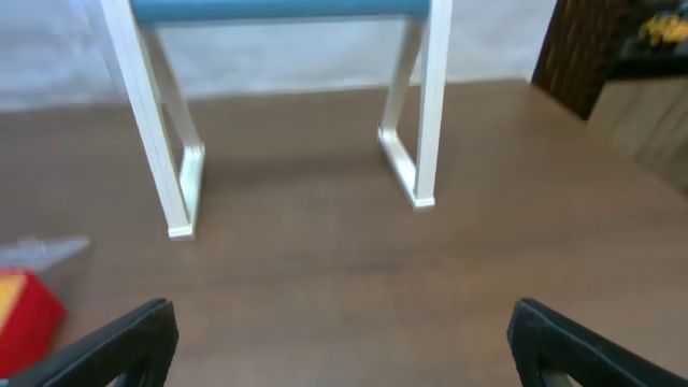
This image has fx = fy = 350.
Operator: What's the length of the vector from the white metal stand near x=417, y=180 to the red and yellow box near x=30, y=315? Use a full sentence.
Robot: The straight-line distance between the white metal stand near x=417, y=180 and the red and yellow box near x=30, y=315 is 39cm.
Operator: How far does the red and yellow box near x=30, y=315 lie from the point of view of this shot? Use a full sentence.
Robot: The camera sees the red and yellow box near x=30, y=315 at a depth of 28cm.
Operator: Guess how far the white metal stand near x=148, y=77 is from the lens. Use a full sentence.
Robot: In this image, the depth of the white metal stand near x=148, y=77 is roughly 31cm.
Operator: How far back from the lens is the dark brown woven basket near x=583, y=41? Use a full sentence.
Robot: The dark brown woven basket near x=583, y=41 is at a depth of 72cm.
